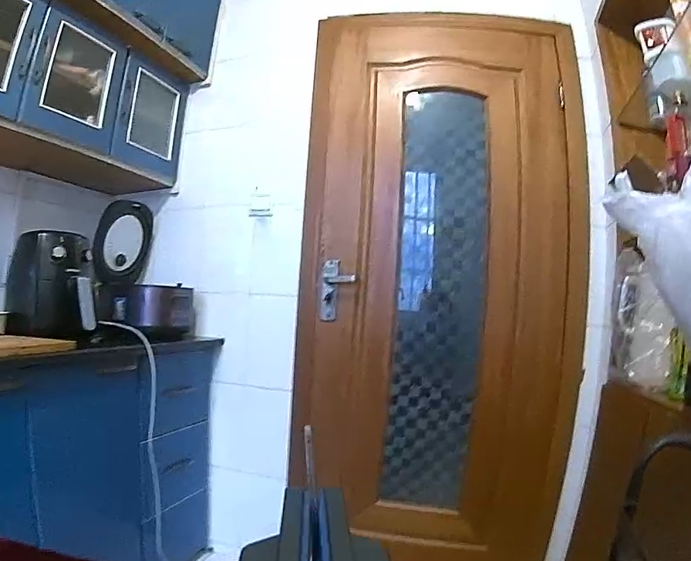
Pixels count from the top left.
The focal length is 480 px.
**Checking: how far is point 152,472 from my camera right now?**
around 115.4 cm

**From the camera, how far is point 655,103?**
around 105.7 cm

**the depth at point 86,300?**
around 105.8 cm

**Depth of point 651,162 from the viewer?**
around 108.9 cm

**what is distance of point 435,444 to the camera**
around 131.4 cm

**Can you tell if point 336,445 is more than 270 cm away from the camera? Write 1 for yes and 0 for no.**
0

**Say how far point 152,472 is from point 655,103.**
around 175.6 cm

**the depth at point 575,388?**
around 123.1 cm

